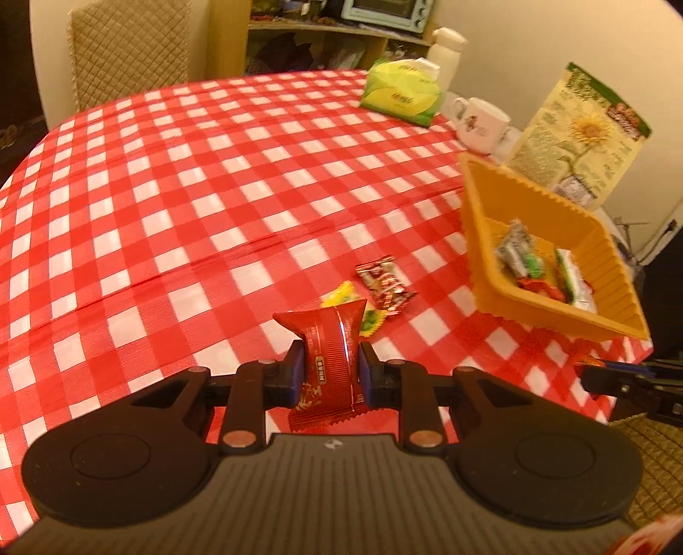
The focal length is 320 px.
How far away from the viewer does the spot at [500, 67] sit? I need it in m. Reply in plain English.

Along the camera's viewing axis, the spot at [500, 67] is 0.981 meters out.

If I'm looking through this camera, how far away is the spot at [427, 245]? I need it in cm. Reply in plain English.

From the lens, the spot at [427, 245] is about 33.2 centimeters away.

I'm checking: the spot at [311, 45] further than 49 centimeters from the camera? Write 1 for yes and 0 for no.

1

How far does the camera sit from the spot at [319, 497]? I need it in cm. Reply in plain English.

In this image, the depth of the spot at [319, 497] is roughly 4.4 centimeters.

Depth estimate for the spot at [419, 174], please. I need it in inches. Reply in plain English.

Measured from the camera, the spot at [419, 174] is 16.5 inches away.

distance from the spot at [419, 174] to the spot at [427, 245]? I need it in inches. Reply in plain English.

Between the spot at [419, 174] and the spot at [427, 245], the distance is 5.5 inches.

